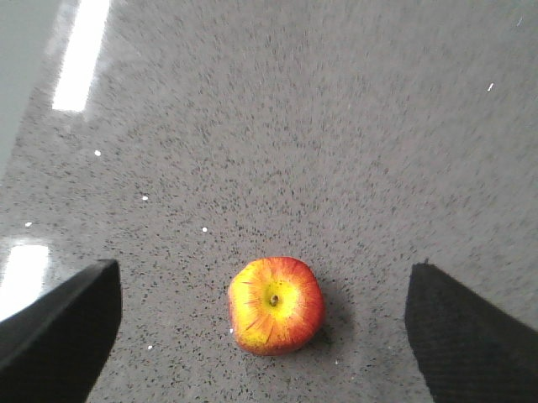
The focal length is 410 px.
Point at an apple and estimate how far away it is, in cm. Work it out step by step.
Location: (277, 306)
Edge pixels: (271, 257), (281, 353)
Apparent size = √((281 − 271)² + (353 − 257)²) = 97 px
Physical size ≈ 6.5 cm
Distance from the camera = focal length × physical size / apparent size = 410 × 6.5 / 97 = 27.5 cm
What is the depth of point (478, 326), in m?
0.082
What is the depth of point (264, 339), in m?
0.277
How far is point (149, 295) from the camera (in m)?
0.344
